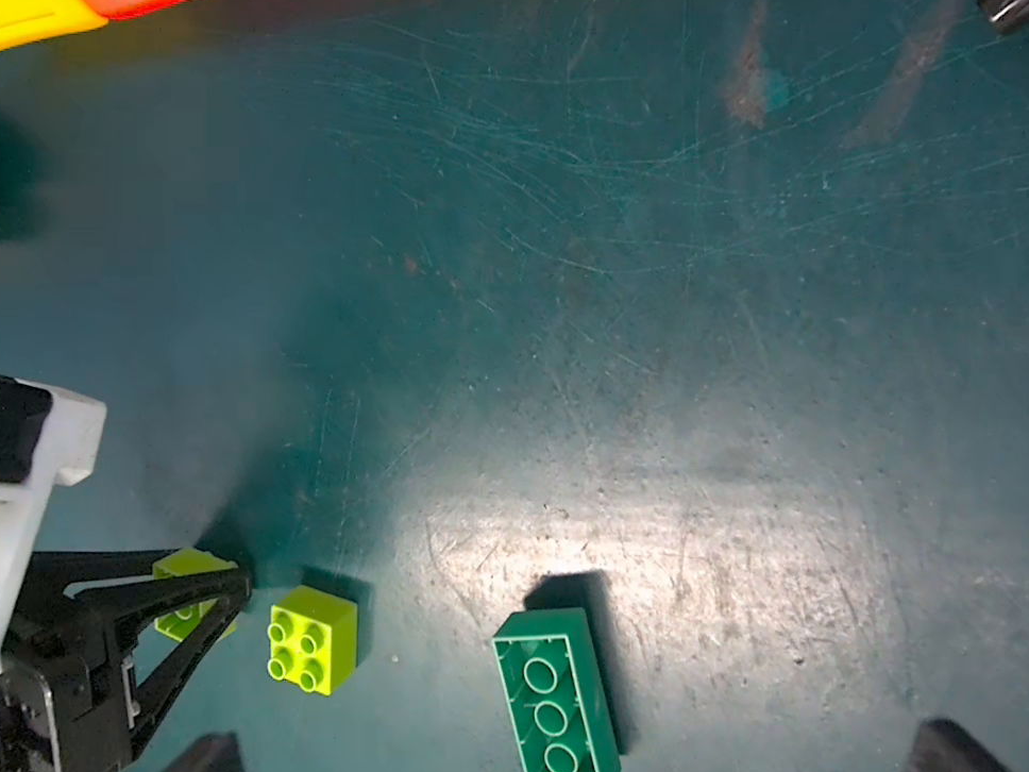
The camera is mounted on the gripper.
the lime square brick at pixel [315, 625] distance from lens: 30 centimeters.
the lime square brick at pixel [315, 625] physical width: 4 centimeters.
